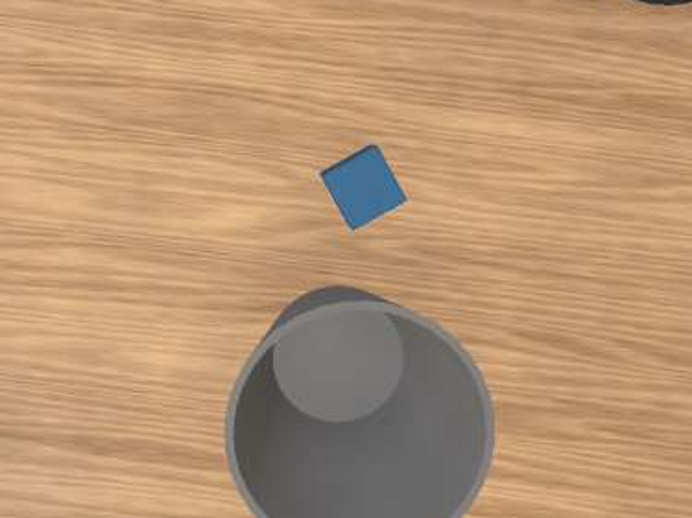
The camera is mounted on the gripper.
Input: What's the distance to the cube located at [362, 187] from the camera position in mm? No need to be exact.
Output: around 374 mm
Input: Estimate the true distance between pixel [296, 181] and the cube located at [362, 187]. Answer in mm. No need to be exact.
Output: around 36 mm
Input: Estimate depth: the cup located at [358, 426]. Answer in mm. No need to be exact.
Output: around 404 mm
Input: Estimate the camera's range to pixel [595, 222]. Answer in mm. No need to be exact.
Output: around 410 mm
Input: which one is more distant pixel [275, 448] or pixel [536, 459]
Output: pixel [536, 459]
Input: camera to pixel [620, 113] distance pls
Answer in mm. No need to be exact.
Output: around 404 mm
